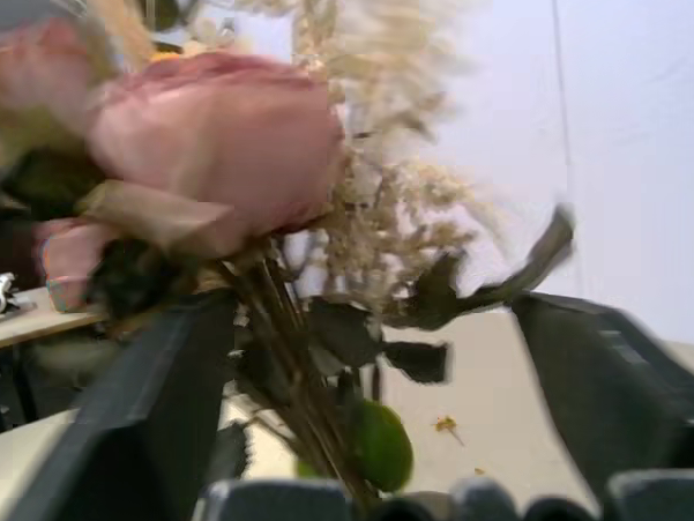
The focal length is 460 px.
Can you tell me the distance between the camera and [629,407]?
0.224ft

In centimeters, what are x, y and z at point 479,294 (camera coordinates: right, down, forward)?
(3.3, 0.8, 11.3)

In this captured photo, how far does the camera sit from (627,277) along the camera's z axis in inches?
21.40

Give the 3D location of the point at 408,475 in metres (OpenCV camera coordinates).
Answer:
(0.019, 0.065, 0.138)

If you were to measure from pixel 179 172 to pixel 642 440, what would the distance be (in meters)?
0.09

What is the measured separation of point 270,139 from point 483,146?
0.63 meters

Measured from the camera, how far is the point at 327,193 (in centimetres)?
11.0

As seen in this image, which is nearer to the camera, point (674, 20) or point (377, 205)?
point (377, 205)

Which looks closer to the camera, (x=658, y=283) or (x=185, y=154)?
(x=185, y=154)

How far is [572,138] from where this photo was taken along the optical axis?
567mm

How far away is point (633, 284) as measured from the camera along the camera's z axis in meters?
0.54

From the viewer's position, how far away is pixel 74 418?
0.06 meters

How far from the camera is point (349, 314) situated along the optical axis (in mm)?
121

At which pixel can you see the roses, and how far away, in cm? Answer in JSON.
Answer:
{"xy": [211, 136], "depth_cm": 8.5}

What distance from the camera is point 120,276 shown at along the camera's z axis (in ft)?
0.30

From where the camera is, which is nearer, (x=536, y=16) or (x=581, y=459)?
(x=581, y=459)

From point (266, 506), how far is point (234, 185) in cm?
6.1

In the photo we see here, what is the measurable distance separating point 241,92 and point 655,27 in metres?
0.56
